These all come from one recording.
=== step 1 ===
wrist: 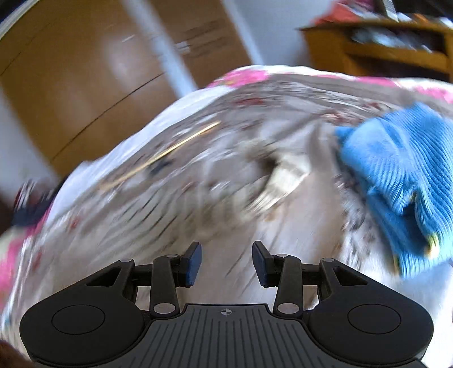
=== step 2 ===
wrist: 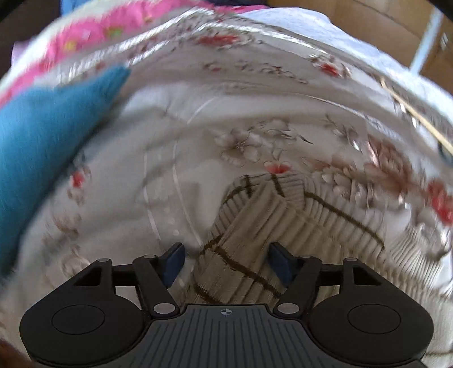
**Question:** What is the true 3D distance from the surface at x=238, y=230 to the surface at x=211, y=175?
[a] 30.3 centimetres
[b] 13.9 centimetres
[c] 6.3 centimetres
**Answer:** c

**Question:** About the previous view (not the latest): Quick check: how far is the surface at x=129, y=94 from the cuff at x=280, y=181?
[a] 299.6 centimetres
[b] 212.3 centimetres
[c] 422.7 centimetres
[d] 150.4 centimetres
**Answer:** b

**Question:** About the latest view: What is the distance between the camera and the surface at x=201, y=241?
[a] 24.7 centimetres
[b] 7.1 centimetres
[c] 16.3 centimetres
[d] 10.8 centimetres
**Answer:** c

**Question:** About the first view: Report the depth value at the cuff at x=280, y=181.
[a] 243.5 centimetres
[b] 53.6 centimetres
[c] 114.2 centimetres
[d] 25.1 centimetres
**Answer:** d

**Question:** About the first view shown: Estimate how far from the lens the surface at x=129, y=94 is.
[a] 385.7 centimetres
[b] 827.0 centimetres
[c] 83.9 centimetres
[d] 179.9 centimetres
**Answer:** d

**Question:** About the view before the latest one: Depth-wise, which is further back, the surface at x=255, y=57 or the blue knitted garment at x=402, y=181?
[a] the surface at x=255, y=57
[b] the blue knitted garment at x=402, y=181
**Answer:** a

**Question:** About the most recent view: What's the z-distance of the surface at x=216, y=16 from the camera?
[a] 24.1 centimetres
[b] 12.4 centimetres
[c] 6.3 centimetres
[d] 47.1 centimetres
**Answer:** d

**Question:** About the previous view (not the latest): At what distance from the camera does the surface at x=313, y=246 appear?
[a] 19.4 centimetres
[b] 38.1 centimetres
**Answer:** a

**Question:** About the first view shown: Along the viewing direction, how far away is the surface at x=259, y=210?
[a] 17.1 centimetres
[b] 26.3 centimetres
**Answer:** b

